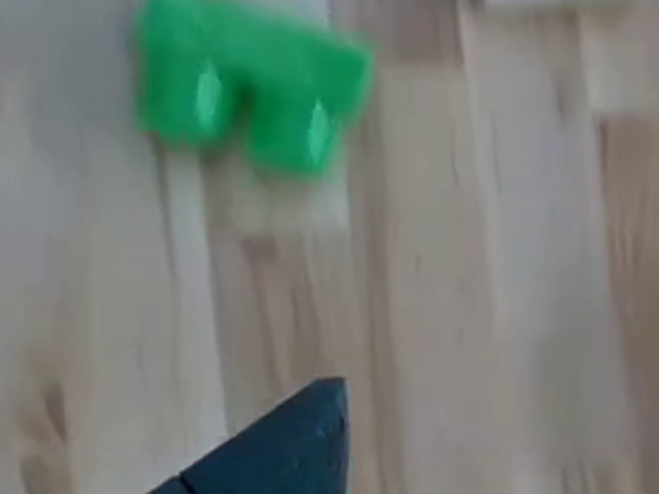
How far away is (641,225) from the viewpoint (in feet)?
0.855

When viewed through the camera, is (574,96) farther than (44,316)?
Yes

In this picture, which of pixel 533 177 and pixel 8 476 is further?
pixel 533 177

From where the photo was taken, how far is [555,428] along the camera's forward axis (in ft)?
0.837

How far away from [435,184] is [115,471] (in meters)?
0.132

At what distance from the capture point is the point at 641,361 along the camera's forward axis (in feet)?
0.841

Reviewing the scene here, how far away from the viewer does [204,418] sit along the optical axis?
242 mm

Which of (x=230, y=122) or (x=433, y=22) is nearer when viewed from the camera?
(x=230, y=122)

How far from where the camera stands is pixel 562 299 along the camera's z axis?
25.8cm

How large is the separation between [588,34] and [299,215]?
122 mm

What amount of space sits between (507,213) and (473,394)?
0.203 ft

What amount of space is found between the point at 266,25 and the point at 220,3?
13mm

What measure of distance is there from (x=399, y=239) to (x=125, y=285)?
0.086 m

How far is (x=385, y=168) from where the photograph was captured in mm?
254

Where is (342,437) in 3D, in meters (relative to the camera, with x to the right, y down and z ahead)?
(0.002, 0.024, 0.098)

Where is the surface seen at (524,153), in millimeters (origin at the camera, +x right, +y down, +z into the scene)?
(67, -32, 259)

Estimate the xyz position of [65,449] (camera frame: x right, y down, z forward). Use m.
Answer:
(-0.076, 0.060, 0.236)

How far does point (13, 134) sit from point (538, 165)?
164 mm

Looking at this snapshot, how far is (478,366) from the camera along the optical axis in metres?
0.254

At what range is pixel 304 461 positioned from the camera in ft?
0.269

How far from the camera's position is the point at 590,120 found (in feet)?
0.863
